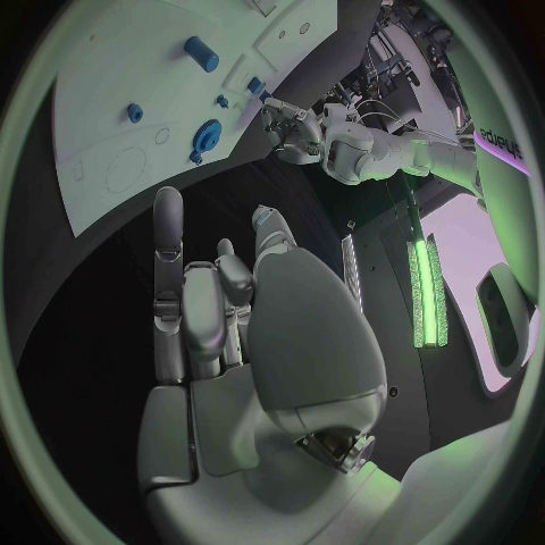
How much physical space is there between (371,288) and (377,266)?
0.300m

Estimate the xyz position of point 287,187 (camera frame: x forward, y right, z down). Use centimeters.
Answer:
(162.4, 21.8, -77.0)

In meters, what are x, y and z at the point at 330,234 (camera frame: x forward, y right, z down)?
(2.364, 1.027, -0.503)

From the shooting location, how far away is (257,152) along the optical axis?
59.5cm

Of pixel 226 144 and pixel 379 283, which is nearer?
pixel 226 144

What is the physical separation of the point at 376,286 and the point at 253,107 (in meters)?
1.818

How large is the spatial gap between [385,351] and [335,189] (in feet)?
7.048

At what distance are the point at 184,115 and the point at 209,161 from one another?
0.186 metres

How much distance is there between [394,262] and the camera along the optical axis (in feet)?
4.746

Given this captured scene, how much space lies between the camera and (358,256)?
2.025 meters

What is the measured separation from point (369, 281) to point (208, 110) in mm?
1975

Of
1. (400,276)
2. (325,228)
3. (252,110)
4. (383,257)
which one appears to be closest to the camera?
(252,110)

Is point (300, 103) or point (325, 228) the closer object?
point (300, 103)

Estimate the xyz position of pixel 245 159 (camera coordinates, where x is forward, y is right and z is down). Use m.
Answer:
(0.561, -0.094, -0.374)

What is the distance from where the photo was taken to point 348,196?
90.40 inches

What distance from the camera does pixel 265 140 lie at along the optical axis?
0.526m

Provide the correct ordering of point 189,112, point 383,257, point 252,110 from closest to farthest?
point 189,112
point 252,110
point 383,257

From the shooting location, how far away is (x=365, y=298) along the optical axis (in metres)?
1.543

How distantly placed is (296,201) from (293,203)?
0.384 ft

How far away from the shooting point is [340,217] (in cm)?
249.4

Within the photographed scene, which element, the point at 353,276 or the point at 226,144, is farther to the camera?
the point at 353,276

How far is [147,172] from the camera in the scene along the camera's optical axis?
0.583 feet

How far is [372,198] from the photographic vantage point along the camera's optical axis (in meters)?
2.104
